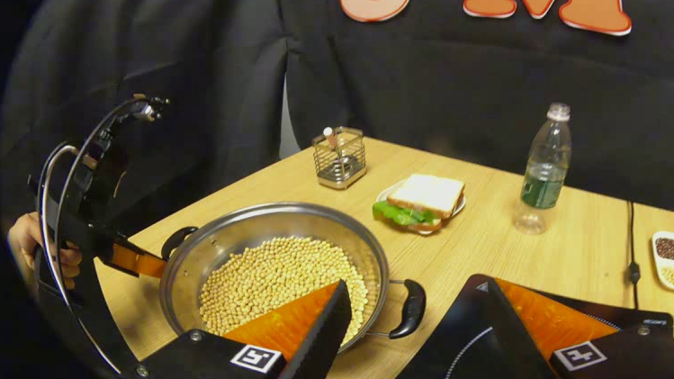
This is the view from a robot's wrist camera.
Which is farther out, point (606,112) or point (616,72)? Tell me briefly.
Point (606,112) is deeper.

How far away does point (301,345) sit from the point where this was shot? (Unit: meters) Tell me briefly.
It's about 0.094m away.

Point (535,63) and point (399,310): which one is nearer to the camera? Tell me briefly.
Closer: point (399,310)

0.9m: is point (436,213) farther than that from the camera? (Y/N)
N

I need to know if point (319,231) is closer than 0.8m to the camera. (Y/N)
Y

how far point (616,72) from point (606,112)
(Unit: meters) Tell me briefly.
Approximately 0.100m.

